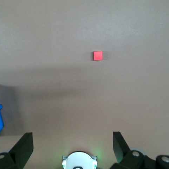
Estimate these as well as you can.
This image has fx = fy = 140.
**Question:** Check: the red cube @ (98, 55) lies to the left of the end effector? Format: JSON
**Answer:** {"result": false}

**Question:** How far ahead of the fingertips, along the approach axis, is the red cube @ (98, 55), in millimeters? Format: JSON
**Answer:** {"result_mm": 411}

